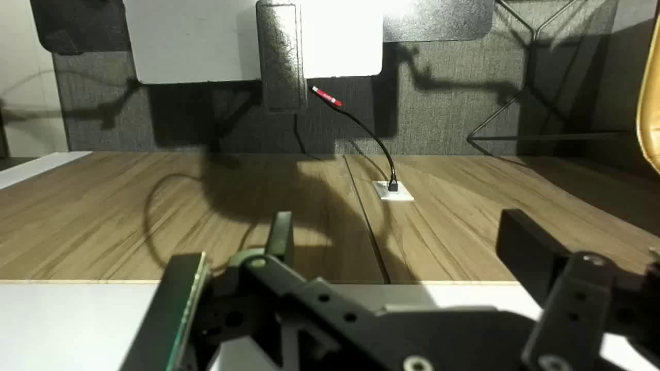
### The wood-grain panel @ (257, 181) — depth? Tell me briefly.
About 107.6 cm from the camera.

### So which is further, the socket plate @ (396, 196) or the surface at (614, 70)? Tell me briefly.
The surface at (614, 70) is the farther one.

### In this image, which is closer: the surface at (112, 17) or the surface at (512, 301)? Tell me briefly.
The surface at (112, 17) is nearer the lens.

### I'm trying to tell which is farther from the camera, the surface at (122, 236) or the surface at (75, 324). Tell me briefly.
The surface at (122, 236) is further away.

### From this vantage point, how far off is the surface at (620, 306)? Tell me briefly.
About 11.3 cm from the camera.

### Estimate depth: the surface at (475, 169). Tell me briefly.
The depth is 126.6 cm.

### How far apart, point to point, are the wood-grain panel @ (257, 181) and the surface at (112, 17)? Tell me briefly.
~63.3 cm

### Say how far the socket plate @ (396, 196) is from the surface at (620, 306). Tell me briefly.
Just about 87.9 cm.

